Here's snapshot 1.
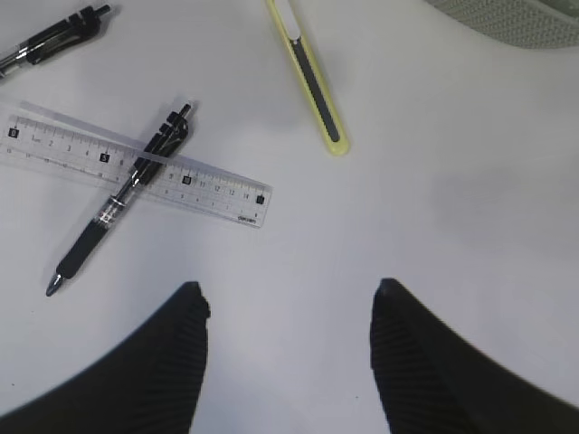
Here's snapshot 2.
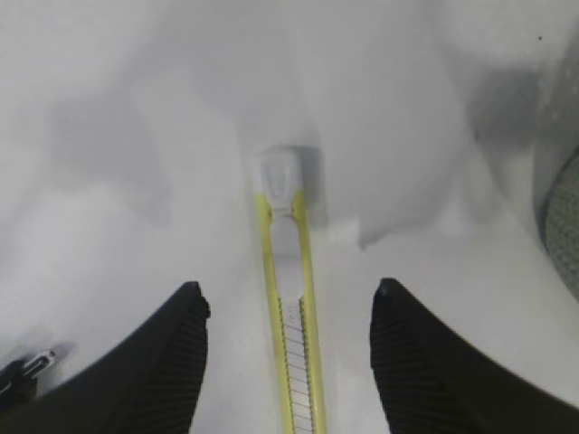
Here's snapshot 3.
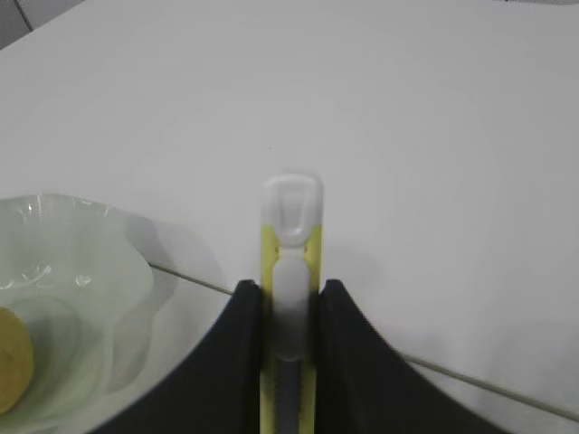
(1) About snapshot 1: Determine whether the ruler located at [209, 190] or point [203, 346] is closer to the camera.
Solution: point [203, 346]
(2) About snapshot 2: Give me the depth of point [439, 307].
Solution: 15.7 centimeters
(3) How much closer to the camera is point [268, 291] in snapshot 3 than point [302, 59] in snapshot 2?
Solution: 2.6 centimeters
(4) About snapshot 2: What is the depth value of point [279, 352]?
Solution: 14.8 centimeters
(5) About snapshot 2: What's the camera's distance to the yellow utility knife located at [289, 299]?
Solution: 14.0 centimeters
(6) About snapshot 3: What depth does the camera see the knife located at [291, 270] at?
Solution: 10.5 centimeters
